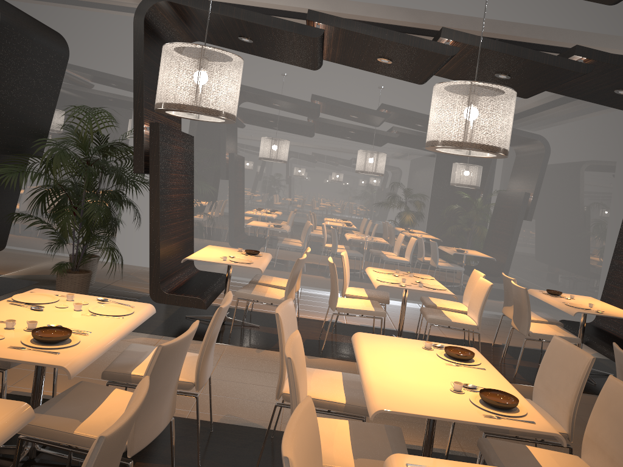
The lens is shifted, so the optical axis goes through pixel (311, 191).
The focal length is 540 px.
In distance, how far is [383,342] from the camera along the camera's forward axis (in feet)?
10.3

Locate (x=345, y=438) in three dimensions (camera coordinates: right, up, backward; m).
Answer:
(0.16, -1.12, -2.43)

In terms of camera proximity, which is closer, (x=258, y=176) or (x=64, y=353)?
(x=64, y=353)

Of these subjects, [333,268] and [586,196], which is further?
[586,196]

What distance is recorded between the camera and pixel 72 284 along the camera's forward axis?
18.2 feet

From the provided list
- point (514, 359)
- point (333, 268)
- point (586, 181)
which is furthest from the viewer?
point (586, 181)

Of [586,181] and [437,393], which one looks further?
[586,181]

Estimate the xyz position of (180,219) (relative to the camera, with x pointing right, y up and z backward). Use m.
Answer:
(-1.41, -0.31, -5.77)

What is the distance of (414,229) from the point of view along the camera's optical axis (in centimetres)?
798

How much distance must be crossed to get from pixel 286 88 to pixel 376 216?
2.32 meters

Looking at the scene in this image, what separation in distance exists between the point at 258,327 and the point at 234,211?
2602mm

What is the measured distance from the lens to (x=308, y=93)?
7.97m

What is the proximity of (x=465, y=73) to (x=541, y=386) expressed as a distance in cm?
370

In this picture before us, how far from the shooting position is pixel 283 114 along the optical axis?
7.98 meters

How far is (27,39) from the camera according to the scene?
5501 millimetres

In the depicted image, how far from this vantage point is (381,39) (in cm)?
499

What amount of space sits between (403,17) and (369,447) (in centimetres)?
600

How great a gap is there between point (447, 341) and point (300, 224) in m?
2.78

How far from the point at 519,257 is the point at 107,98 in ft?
21.5

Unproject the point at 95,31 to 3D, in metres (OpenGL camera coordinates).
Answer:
(-3.21, 2.38, -7.99)

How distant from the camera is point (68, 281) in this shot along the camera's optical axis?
555 cm

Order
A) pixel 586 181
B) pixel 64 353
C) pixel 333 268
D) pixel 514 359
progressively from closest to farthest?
pixel 64 353, pixel 333 268, pixel 514 359, pixel 586 181

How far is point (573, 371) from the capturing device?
296cm
